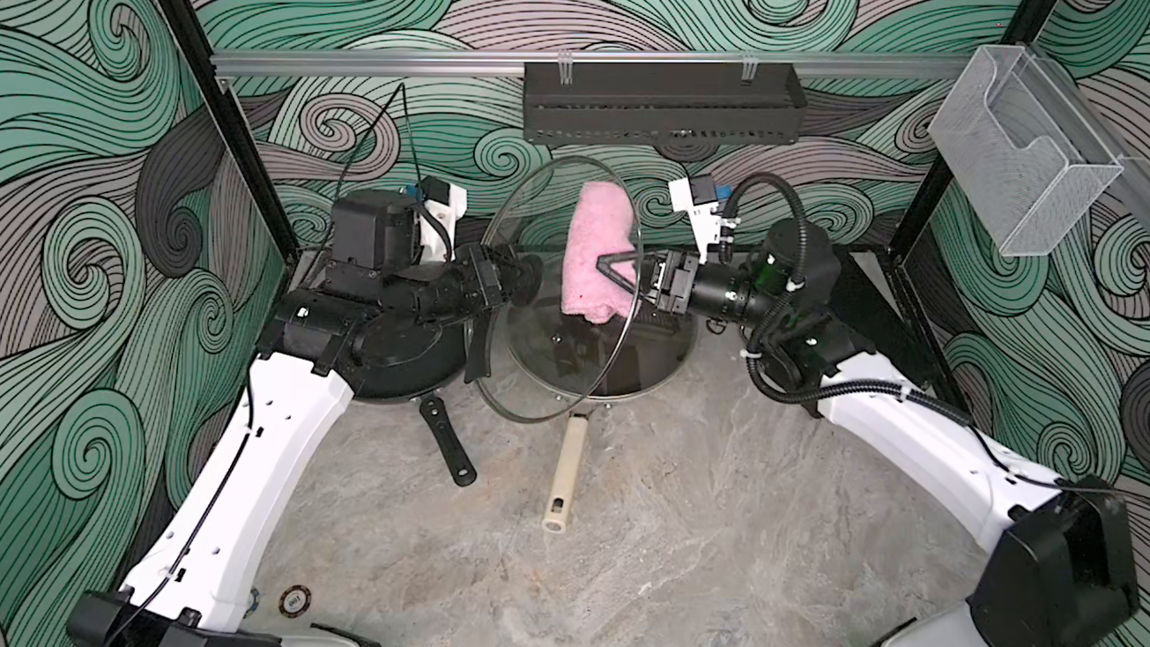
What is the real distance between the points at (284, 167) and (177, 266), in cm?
28.6
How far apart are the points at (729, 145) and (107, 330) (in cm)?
96.4
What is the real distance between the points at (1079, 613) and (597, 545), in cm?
55.1
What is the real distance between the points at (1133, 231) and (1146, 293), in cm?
7.7
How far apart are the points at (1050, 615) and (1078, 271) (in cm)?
61.6
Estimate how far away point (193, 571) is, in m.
0.400
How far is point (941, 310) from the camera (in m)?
1.146
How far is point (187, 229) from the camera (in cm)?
95.7
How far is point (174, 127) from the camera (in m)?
0.927
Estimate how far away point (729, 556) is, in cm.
86.5
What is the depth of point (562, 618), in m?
0.817
